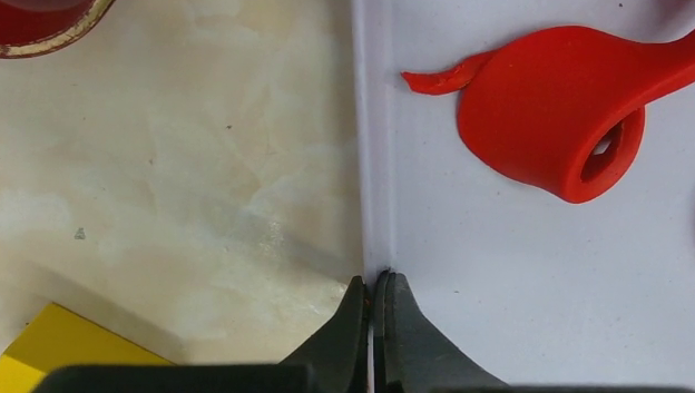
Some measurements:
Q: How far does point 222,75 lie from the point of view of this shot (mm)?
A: 130 millimeters
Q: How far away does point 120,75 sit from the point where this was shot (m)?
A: 0.130 meters
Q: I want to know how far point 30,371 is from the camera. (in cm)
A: 13.4 centimeters
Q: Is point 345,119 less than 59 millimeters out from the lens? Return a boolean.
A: False
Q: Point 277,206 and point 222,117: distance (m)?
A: 0.029 meters
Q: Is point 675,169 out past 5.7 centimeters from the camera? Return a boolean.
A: True
